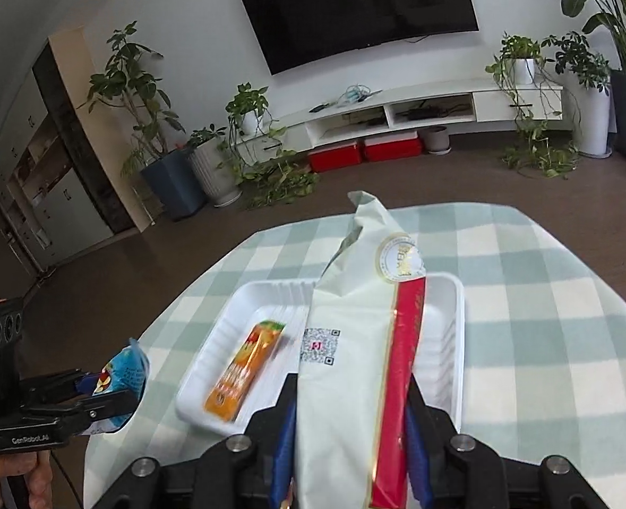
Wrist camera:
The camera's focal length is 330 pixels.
(1) Can you tell how far the tray at 220,340 is from the camera? Answer in feet.
Solution: roughly 1.2 feet
(2) Guess how far the orange packet at 244,370 is from the lens. Answer in feet.
Solution: roughly 1.0 feet
(3) Which is further into the scene, the point at 422,133 or the point at 395,310?
Solution: the point at 422,133
(4) What is the direct line distance between the point at 490,280 and the orange packet at 244,370? Answer in feet.
Solution: roughly 0.9 feet
(5) What's the camera's distance to the point at 429,125? Answer in feet.
Solution: roughly 5.5 feet
